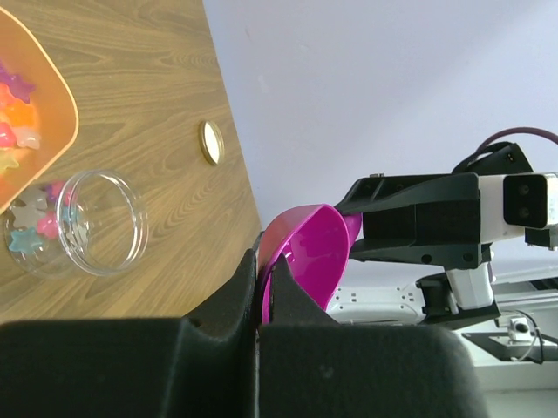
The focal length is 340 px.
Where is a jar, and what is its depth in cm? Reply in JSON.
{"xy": [84, 222], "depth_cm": 31.0}
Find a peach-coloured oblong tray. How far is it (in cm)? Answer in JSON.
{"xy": [23, 57], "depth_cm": 25.0}
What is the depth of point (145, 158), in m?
0.431
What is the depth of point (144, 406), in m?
0.029
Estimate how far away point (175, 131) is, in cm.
52.0
